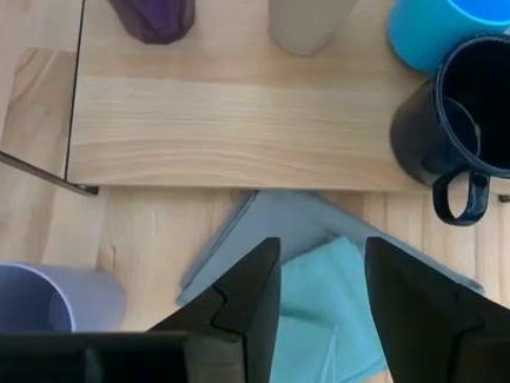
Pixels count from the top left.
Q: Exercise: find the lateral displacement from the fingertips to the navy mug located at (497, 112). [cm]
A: It's 15.6 centimeters to the right.
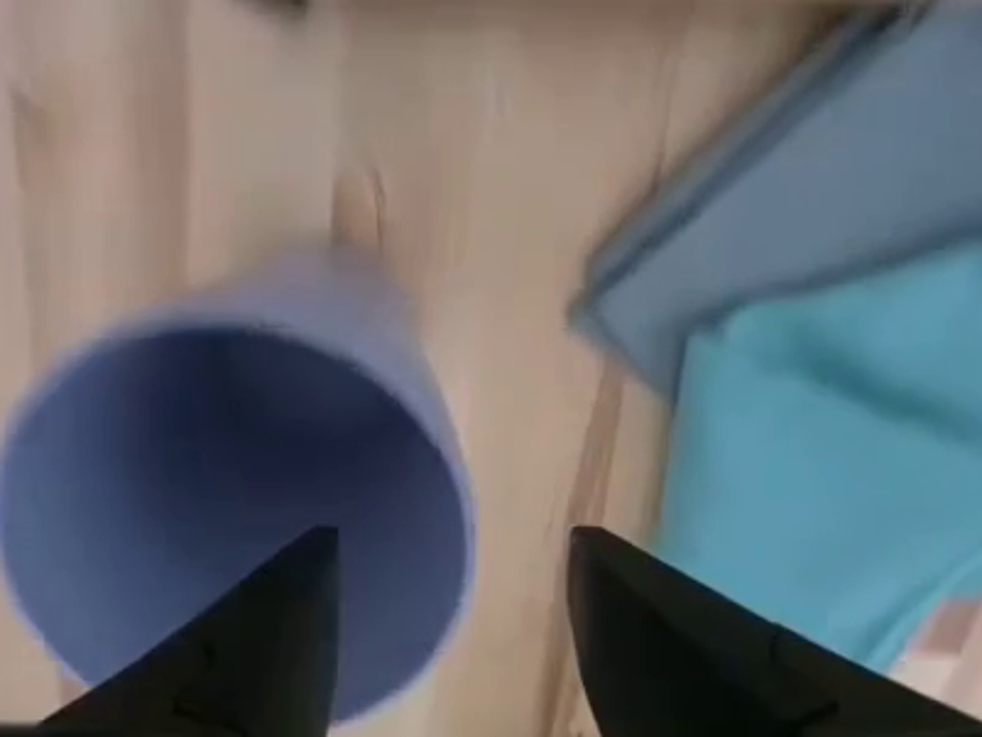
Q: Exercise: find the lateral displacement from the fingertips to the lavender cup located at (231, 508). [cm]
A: It's 5.2 centimeters to the left.
